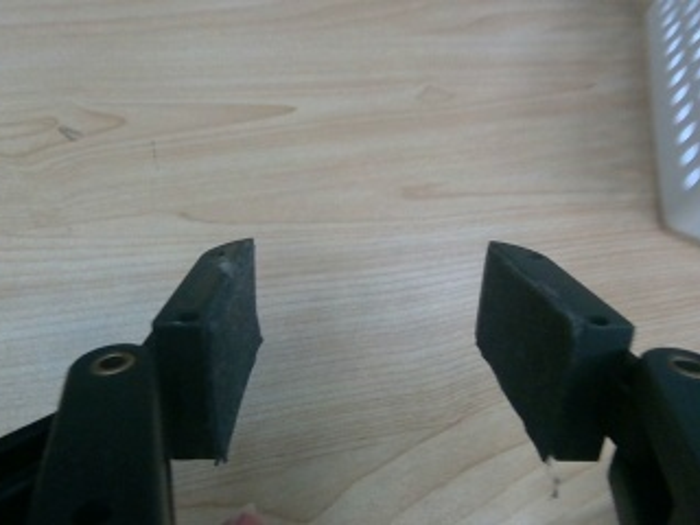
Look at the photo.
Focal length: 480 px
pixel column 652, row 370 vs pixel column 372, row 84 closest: Pixel column 652, row 370.
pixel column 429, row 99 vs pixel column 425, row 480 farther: Pixel column 429, row 99.
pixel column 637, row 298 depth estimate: 198 mm.
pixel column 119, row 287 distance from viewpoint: 153 mm.
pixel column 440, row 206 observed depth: 200 mm.
